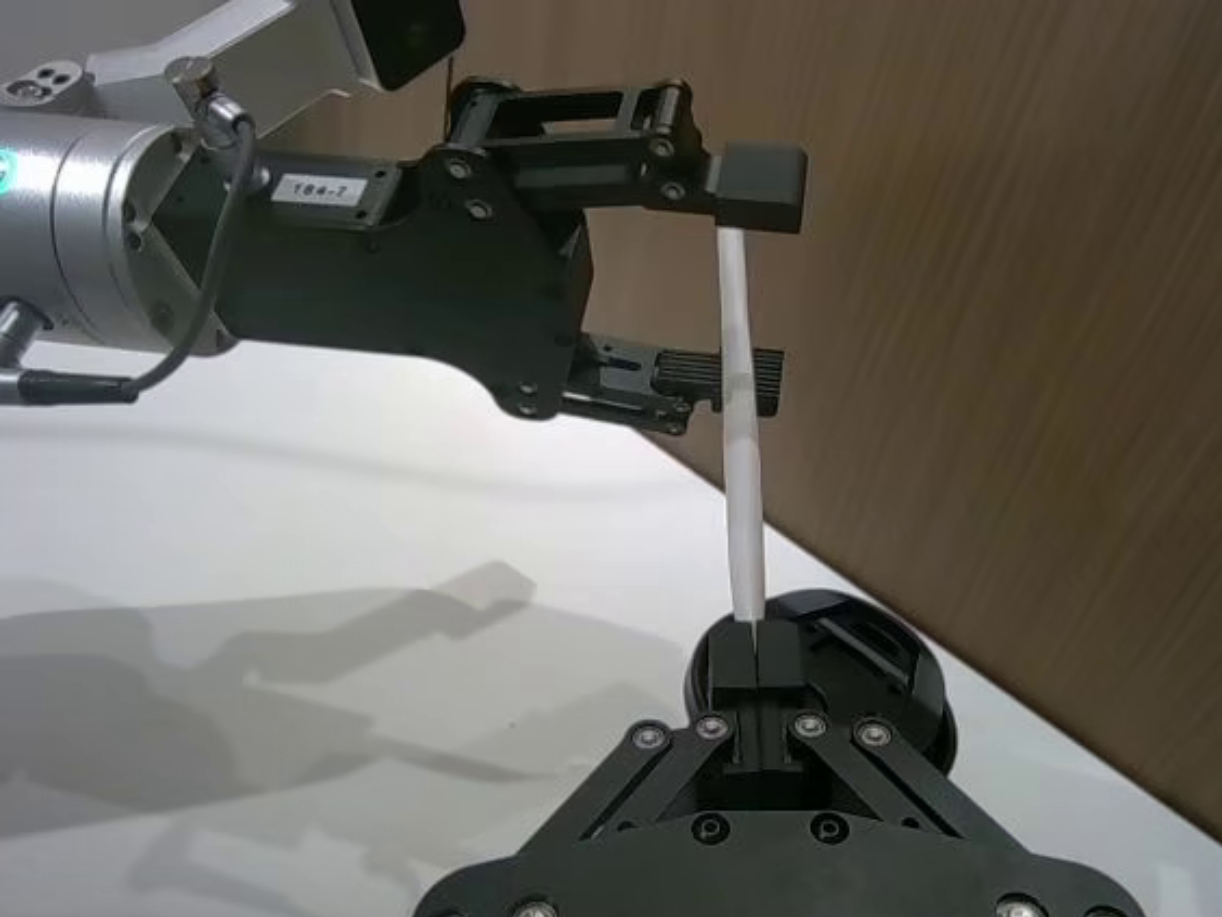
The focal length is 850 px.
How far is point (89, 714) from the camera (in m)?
0.325
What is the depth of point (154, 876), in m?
0.281
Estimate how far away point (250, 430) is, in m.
0.497
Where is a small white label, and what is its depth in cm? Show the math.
Pixel: (310, 189)
Edges: (276, 187), (363, 193)
Span in pixels = √((363 − 276)² + (193 − 187)²) = 87 px
Actual span ≈ 2.2 cm
Distance from the camera = focal length × actual span ÷ span in pixels = 850 × 2.2 ÷ 87 = 21.5 cm
